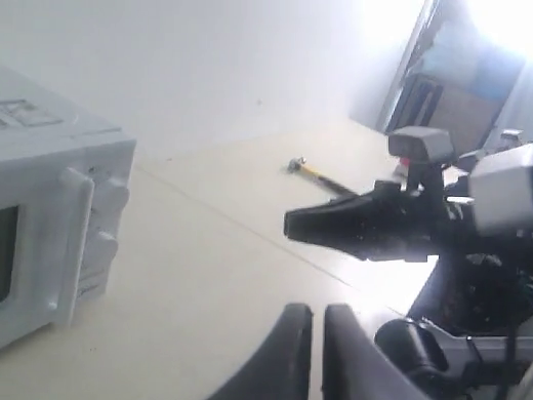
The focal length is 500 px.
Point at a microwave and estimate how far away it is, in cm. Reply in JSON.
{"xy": [65, 158], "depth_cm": 56.3}
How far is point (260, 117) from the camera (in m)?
1.68
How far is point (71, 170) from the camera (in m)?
0.57
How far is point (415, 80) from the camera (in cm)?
325.8
